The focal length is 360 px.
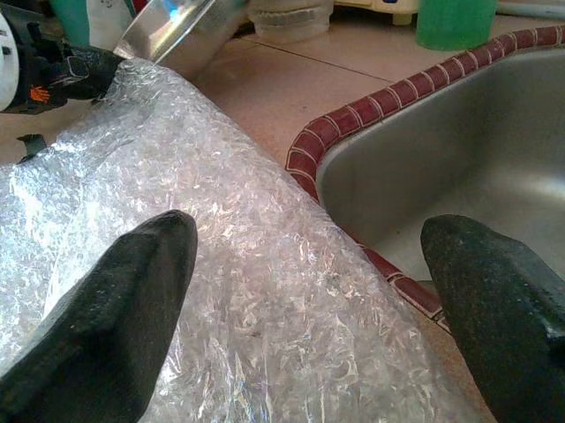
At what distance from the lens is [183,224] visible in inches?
3.51

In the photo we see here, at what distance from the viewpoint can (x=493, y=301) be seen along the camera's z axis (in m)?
0.068

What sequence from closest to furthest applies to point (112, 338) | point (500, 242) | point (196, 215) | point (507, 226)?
1. point (112, 338)
2. point (500, 242)
3. point (196, 215)
4. point (507, 226)

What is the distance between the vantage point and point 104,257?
69 millimetres

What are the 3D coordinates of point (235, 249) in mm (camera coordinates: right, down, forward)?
(-14, 13, 110)

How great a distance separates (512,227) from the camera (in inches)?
12.80

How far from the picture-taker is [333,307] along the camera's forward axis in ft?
0.290

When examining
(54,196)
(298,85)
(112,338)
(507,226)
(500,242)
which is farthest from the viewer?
(507,226)

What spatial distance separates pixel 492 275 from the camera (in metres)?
0.069

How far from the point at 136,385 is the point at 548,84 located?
370mm

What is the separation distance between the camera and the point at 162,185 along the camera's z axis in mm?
139

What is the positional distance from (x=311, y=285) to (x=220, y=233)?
0.037m

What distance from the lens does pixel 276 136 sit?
0.690 feet

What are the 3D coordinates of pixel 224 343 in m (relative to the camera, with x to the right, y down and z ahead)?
(-0.014, 0.034, 0.088)

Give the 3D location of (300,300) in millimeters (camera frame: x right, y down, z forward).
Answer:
(5, 24, 92)

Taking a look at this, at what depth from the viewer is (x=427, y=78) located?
0.813ft

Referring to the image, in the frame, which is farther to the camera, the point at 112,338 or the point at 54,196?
the point at 54,196

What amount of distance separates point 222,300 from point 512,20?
396 millimetres

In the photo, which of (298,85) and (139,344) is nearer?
(139,344)

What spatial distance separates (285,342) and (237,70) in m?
0.282

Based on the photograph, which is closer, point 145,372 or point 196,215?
point 145,372

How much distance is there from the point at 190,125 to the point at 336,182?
0.088 meters
